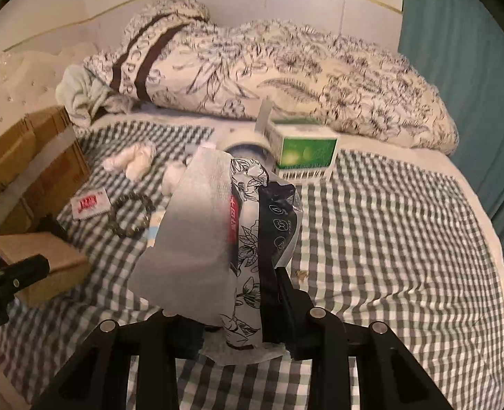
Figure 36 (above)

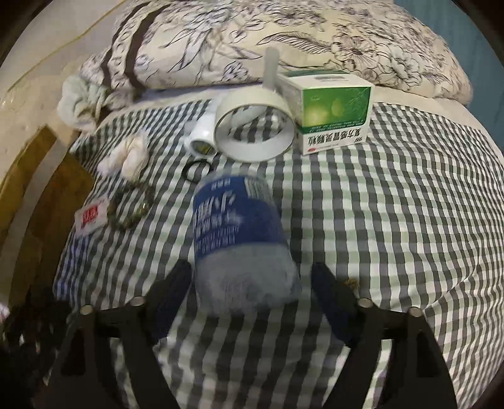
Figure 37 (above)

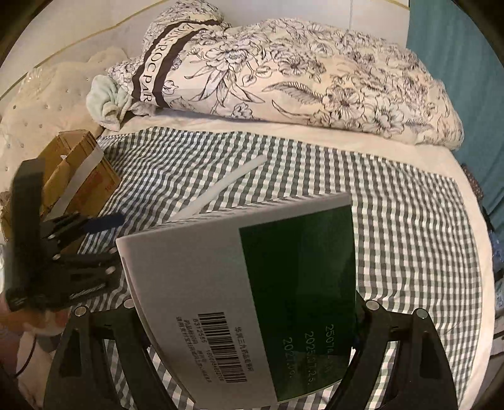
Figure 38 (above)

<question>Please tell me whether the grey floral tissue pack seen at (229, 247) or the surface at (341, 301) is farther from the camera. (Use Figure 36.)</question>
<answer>The surface at (341, 301).</answer>
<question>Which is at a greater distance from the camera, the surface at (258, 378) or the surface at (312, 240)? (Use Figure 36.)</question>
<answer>The surface at (312, 240).</answer>
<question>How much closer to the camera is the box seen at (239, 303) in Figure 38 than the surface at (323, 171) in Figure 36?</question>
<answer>23.7 centimeters.</answer>
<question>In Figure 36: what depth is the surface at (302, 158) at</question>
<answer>Approximately 27.6 centimeters.</answer>
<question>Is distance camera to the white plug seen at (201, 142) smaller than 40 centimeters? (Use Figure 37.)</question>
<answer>Yes.</answer>
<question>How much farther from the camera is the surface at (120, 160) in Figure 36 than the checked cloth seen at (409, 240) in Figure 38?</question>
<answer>5.4 centimeters.</answer>
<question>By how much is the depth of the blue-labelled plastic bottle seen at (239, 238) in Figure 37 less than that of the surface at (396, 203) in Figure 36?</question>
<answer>18.7 centimeters.</answer>
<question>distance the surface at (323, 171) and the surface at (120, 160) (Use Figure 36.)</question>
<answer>Approximately 31.5 centimeters.</answer>
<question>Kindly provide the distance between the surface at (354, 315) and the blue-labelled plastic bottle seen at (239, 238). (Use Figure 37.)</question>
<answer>Approximately 6.5 centimeters.</answer>
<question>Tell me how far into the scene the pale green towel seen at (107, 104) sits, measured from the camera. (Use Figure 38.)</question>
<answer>Approximately 46.5 centimeters.</answer>
